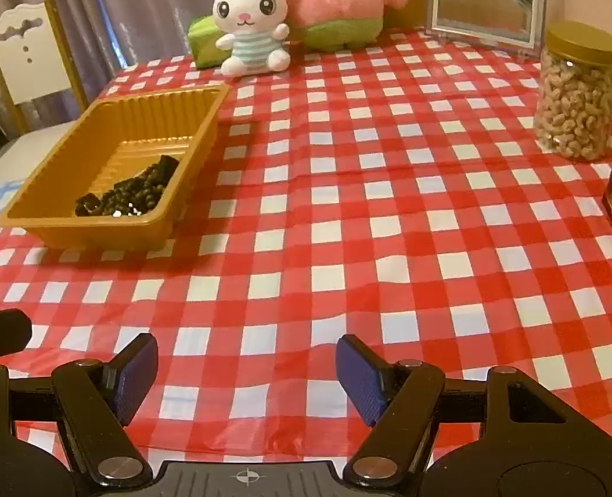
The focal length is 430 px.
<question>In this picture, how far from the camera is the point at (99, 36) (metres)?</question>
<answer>1.511 m from the camera.</answer>
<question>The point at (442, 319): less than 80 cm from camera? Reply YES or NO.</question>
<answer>YES</answer>
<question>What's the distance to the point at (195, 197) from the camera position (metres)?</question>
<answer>I'd estimate 0.477 m.</answer>
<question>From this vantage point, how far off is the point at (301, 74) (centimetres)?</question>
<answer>It's about 66.9 cm away.</answer>
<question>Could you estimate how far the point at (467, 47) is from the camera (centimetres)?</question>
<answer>Estimated at 67.1 cm.</answer>
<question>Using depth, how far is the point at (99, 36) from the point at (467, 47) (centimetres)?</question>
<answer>Approximately 151.6 cm.</answer>
